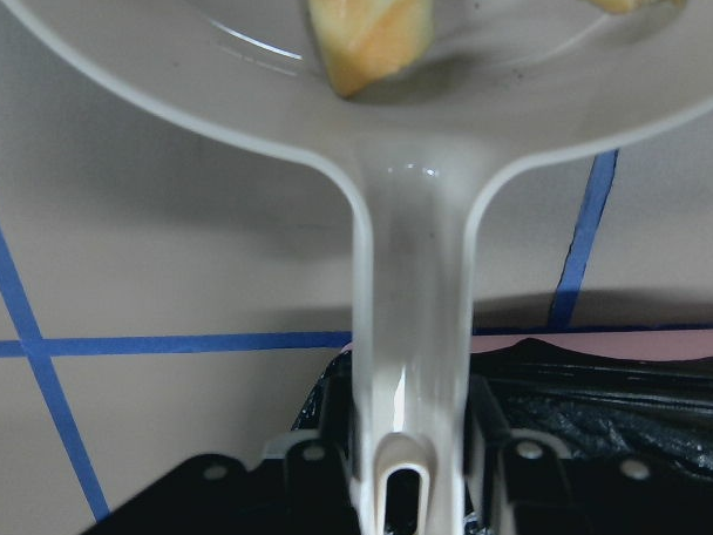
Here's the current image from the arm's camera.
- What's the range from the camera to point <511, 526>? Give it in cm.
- Around 8.4 cm.
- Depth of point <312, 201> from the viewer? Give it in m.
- Around 0.216 m.
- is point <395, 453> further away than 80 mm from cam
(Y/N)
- Y.
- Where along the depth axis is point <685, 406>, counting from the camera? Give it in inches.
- Around 8.0 in.
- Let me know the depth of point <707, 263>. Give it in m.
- Around 0.244 m.
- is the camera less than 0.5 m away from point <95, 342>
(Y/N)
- Y.
